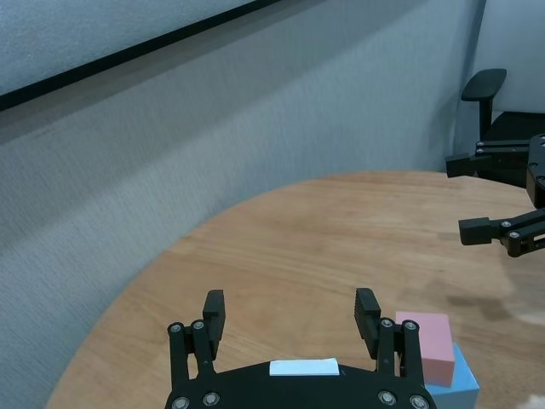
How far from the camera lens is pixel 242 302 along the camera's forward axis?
0.36 m

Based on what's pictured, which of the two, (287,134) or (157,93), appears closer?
(157,93)

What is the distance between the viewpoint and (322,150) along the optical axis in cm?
67.9

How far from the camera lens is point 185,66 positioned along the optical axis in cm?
42.0

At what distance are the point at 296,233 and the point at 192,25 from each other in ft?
0.91

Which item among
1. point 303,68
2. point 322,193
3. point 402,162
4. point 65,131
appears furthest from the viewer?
point 402,162

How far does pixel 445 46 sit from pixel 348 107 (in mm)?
532

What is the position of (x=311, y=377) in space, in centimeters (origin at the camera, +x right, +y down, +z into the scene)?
(1.3, 5.2, 10.2)

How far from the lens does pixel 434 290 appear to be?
317 mm

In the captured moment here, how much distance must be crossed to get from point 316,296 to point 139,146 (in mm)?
272

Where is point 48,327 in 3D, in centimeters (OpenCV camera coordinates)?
(-25.5, 13.9, 38.4)

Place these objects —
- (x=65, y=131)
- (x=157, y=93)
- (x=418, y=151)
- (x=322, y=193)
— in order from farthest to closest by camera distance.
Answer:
1. (x=418, y=151)
2. (x=322, y=193)
3. (x=157, y=93)
4. (x=65, y=131)

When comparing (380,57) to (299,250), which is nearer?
(299,250)

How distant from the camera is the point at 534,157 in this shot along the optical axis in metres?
0.24

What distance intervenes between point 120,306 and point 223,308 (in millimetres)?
290

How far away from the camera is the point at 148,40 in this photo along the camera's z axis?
35.7 cm

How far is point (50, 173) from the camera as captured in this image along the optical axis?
13.57 inches

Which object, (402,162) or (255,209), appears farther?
(402,162)

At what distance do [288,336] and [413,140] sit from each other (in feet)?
2.84

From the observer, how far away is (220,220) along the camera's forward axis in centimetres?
49.4

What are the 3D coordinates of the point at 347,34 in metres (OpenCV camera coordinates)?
(0.151, -0.333, 0.638)

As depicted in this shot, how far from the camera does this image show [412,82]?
0.89 meters

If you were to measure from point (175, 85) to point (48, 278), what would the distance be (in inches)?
10.63
